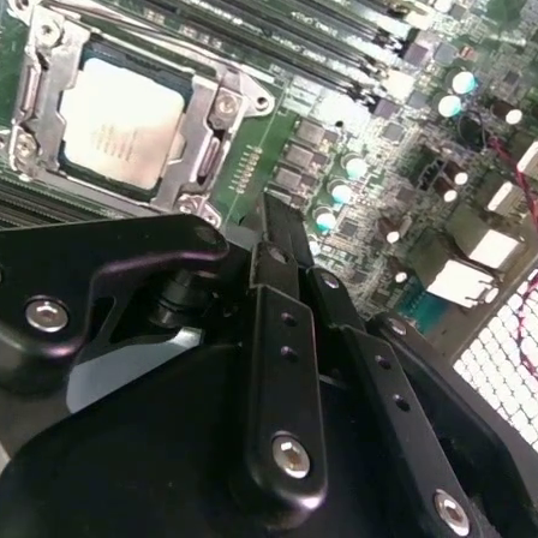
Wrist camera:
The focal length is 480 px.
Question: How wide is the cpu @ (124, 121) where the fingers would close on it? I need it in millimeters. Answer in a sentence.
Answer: The width of the cpu @ (124, 121) is 44 millimeters.

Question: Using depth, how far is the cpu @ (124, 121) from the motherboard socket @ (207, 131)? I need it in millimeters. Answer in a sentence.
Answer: As the crow flies, the cpu @ (124, 121) to the motherboard socket @ (207, 131) is 33 millimeters.

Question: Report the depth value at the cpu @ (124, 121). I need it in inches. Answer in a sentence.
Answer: The cpu @ (124, 121) lies at roughly 7.3 inches from the camera.

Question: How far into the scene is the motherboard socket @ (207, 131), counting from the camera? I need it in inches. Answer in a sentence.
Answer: The distance from the camera to the motherboard socket @ (207, 131) is 7.4 inches.

